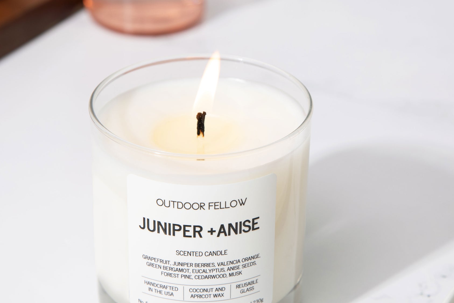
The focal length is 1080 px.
Question: Is the white product label at pixel (200,248) less than 20 centimetres away from where the picture was taken? (Y/N)
Answer: N.

Question: How far back is the candle jar rim at pixel (198,57) relative to the text scented candle at pixel (200,203), as seen by the camera?
Answer: 5.8 centimetres.

Question: Depth to the spot at pixel (49,61), please.
Answer: 64.8 centimetres.

Question: Find the depth of the spot at pixel (89,298).
Answer: 44.8 centimetres.

Question: Let me know the depth of the spot at pixel (19,238).
Answer: 48.1 centimetres.

